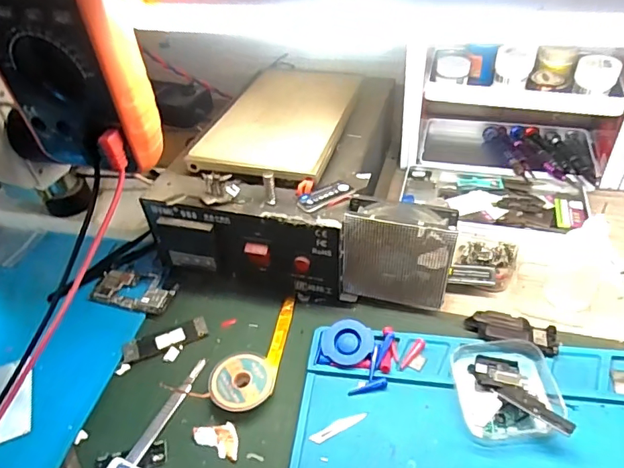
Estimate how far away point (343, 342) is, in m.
0.35
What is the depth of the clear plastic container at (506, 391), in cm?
31.8
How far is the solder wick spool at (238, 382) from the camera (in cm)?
33.7
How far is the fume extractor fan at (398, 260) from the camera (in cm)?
36.7
